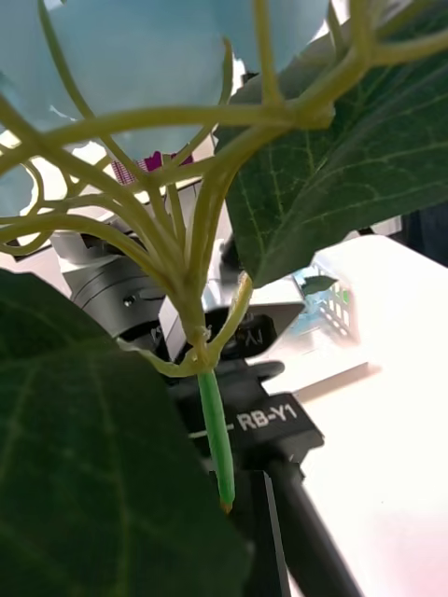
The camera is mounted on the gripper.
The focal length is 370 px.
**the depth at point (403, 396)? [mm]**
454 millimetres.

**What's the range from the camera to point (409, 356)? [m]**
0.505 metres.

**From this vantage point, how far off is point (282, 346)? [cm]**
59.4 centimetres.

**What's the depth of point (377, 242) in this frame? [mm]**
816 millimetres.

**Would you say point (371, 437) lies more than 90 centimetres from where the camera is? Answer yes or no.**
No.

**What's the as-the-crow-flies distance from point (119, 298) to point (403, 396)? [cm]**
40.3 centimetres.

